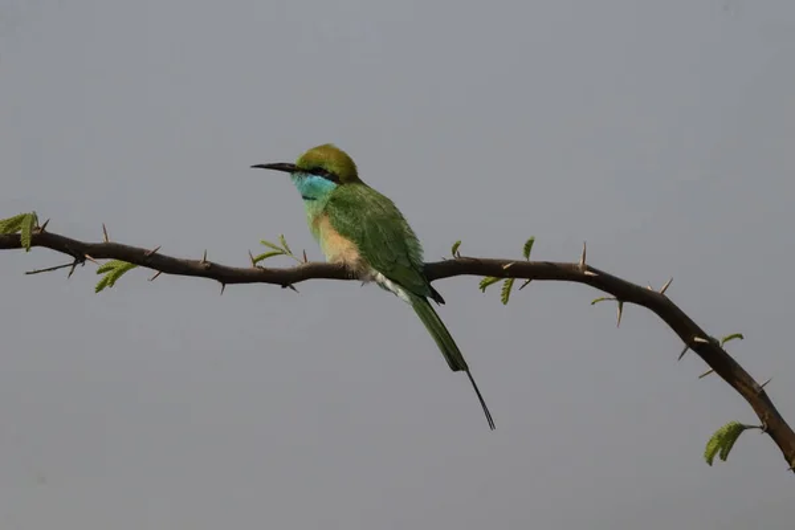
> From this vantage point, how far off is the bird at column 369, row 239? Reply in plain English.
I'd estimate 83 cm.
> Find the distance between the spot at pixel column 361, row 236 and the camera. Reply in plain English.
Approximately 83 cm.
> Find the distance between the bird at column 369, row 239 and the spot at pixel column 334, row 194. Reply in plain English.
approx 6 cm
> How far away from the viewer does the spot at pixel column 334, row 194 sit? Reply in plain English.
88 cm from the camera.
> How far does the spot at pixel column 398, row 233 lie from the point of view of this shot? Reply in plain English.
Roughly 82 cm.
